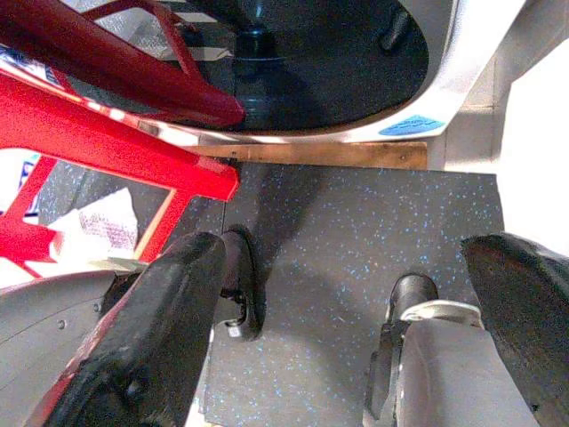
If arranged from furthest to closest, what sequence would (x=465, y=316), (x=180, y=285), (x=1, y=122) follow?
(x=1, y=122)
(x=465, y=316)
(x=180, y=285)

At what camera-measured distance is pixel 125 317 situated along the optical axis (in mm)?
62

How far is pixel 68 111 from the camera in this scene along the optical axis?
40.5cm

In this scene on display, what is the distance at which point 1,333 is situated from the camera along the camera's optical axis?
21.5 centimetres

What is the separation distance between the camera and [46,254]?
31.43 inches

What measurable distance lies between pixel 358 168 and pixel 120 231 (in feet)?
1.651

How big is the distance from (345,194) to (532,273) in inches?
21.82

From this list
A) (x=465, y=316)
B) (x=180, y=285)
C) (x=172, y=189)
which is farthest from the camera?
(x=172, y=189)

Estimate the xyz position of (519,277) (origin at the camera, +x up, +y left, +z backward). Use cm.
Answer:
(-1.5, -5.0, -7.7)

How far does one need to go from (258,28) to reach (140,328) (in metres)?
0.565

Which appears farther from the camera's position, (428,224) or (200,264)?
(428,224)

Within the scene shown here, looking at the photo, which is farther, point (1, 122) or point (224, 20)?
point (224, 20)

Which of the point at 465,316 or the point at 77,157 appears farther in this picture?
the point at 77,157

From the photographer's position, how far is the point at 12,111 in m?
0.356

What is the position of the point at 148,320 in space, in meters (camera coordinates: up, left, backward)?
(-0.019, 0.023, -0.061)

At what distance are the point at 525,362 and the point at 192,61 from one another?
0.570 meters

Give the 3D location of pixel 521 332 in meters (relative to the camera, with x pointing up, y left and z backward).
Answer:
(-0.027, -0.052, -0.078)

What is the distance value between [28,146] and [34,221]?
54.3 cm

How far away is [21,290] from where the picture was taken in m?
0.243

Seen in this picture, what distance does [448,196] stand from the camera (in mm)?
580

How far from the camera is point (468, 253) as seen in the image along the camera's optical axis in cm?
9.9

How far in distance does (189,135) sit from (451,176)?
564 millimetres

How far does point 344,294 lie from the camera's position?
24.14 inches
